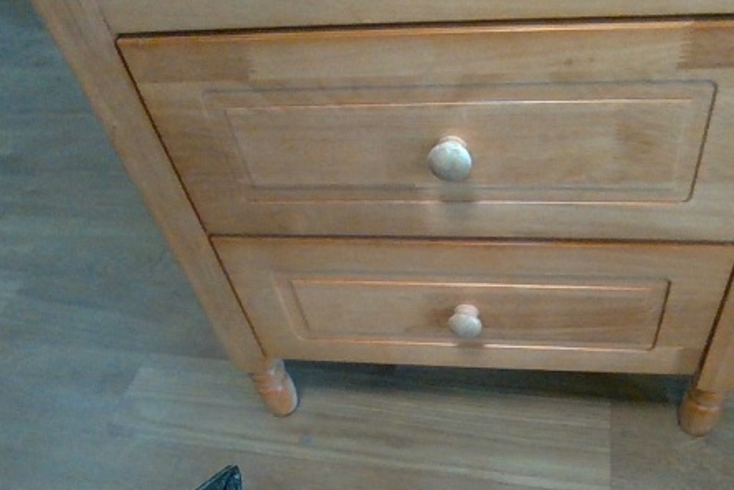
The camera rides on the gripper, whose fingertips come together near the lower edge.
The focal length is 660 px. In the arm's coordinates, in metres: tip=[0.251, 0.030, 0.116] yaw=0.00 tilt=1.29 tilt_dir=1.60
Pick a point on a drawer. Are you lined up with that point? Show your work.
Drawer: pixel (463, 129)
Going straight down, the gripper lands: below the picture
Error right in the picture ≈ -0.010 m
Error up in the picture ≈ 0.301 m
Picture right, in the arm's axes = (cos(yaw), sin(yaw)) = (cos(0.00), sin(0.00)) = (1.000, 0.000)
Picture up, in the arm's axes = (-sin(yaw), cos(yaw)) = (0.000, 1.000)
Move = error right * picture right + error up * picture up = -0.010 * (1.000, 0.000) + 0.301 * (0.000, 1.000) = (-0.010, 0.301) m
New position = tip + move = (0.251, 0.030) + (-0.010, 0.301) = (0.241, 0.331) m
Length of the move = sqrt((-0.010)^2 + 0.301^2) = 0.301 m
Lined up (within 0.02 m)? 0.301 >= 0.02, so no
